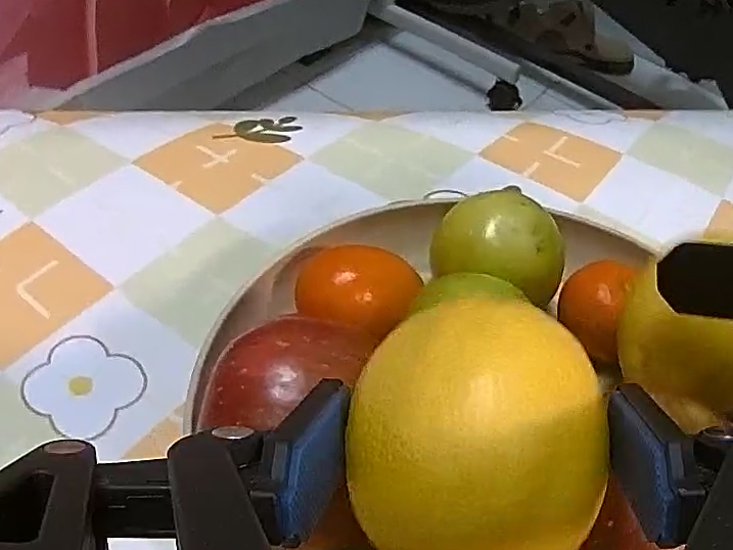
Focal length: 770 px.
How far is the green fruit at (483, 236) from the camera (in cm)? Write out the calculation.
Real span ≈ 4.5 cm
Endpoints: (437, 225), (565, 256)
Apparent span = √((565 − 437)² + (256 − 225)²) = 132 px
Distance = focal length × real span / apparent span = 770 × 4.5 / 132 = 26.2 cm
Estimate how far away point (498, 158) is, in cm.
36.3
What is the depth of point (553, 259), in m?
0.259
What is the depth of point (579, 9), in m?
1.368
